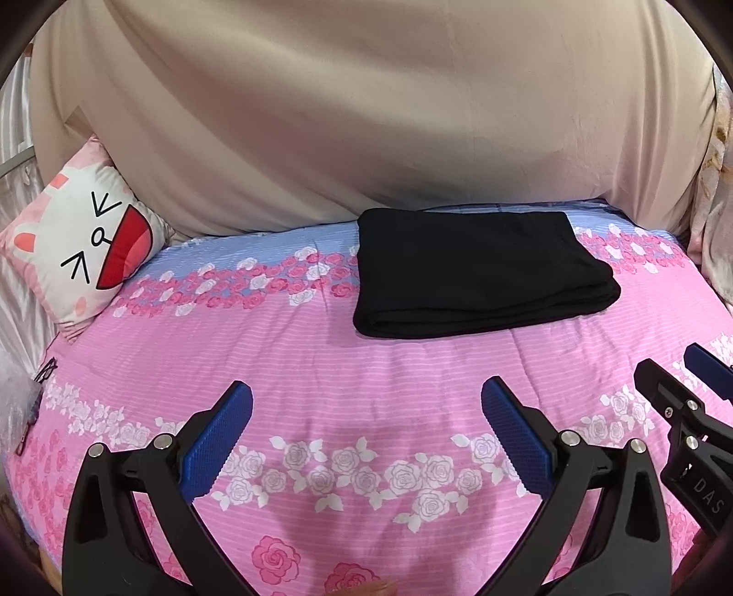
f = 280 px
### Please compute the straight-line distance between point (352, 279) and the beige sheet at (367, 115). Give it in cm. Round it. Digits only.
21

### Find the pink floral bedspread. Give the pixel, then the depth in cm.
(367, 367), 25 centimeters

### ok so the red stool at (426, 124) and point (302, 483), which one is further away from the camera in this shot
not in view

### At what distance from the camera does the black pants at (477, 271) appear, in cm? Round it. Digits only.
28

